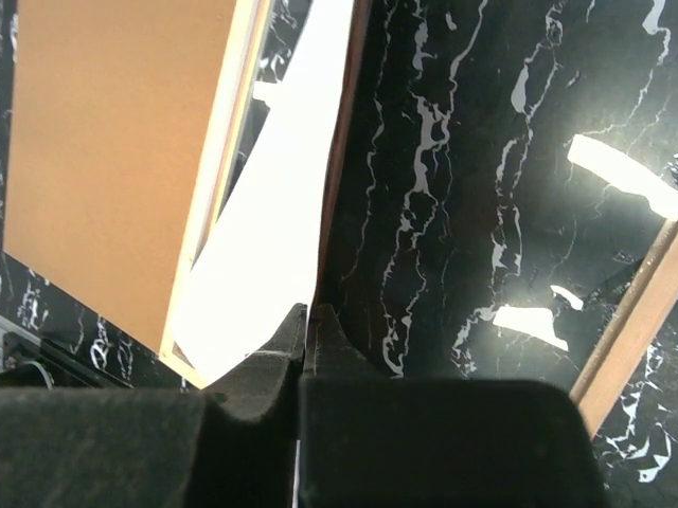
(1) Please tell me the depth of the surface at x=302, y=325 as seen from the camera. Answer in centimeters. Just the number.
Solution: 12.1
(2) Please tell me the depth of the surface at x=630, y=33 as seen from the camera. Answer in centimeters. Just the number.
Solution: 24.8
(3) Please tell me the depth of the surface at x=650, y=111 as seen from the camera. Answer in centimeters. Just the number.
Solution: 24.8
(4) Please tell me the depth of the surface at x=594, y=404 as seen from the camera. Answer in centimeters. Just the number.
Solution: 27.1
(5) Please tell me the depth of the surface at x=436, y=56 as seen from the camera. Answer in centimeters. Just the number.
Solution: 29.7
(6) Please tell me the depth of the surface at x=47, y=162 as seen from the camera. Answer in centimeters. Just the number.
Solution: 50.5
